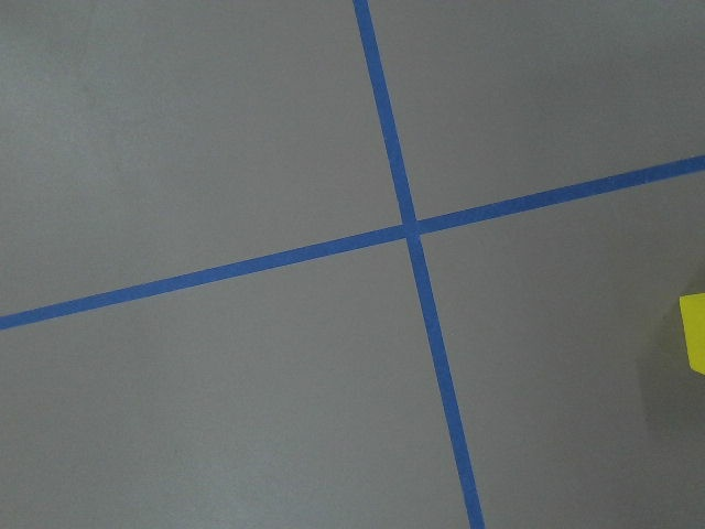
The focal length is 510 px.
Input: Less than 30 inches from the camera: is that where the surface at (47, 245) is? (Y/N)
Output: Y.
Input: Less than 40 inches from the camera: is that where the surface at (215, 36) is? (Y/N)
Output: Y.
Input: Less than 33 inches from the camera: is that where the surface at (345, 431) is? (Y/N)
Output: Y.
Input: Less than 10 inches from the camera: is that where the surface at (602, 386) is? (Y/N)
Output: N.
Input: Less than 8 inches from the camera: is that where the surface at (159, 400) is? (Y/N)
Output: N.
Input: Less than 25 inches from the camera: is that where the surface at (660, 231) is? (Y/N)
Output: Y.
